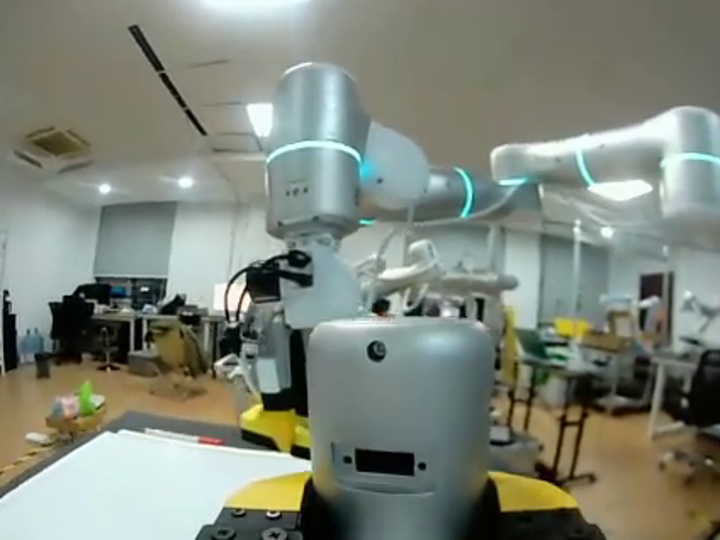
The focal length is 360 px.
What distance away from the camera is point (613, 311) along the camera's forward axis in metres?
3.36

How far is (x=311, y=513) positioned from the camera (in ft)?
0.26

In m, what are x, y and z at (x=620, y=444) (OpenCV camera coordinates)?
(2.081, 1.352, 2.079)

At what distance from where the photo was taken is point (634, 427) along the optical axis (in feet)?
7.91

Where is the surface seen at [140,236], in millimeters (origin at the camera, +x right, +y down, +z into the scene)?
(-3335, -610, 4716)

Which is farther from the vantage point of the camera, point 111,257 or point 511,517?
point 111,257

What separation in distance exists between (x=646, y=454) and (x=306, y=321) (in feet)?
9.60

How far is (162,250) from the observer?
473.3 cm

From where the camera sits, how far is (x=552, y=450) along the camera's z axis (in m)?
2.07

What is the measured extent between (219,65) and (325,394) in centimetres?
283.2

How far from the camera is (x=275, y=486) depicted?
8.6 centimetres

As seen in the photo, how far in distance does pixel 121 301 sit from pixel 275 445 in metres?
5.51

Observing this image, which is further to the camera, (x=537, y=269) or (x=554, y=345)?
(x=537, y=269)

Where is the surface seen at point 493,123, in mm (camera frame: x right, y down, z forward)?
(1100, -1315, 2798)

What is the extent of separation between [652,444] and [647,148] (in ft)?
9.71

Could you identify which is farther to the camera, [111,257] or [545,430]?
[111,257]

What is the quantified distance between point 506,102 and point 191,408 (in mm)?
3704

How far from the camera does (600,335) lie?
11.505ft

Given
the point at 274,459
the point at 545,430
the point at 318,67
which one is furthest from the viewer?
the point at 545,430

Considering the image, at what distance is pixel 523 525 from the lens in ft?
0.20

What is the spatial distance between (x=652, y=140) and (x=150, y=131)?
3928mm

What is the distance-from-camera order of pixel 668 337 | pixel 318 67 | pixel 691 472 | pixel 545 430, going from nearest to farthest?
pixel 318 67, pixel 691 472, pixel 545 430, pixel 668 337

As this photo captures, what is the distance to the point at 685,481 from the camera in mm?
1256
